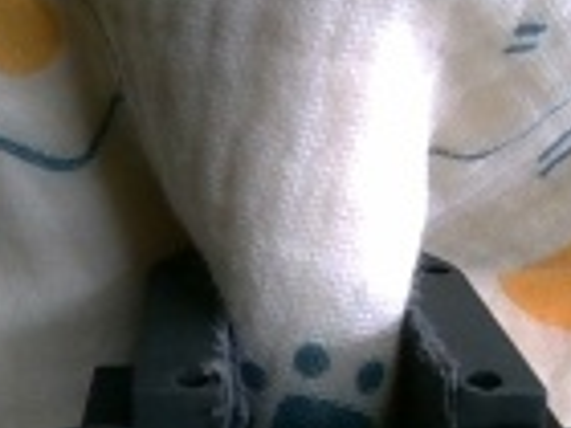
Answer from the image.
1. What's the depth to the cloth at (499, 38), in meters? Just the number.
0.086
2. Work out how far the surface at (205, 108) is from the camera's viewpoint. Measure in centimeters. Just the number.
8.5
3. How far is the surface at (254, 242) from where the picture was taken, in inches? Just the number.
3.4
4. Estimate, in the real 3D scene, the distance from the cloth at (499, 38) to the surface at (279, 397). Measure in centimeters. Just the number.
4.0
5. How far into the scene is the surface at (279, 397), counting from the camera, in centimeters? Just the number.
8.8
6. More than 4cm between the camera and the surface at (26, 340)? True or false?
true
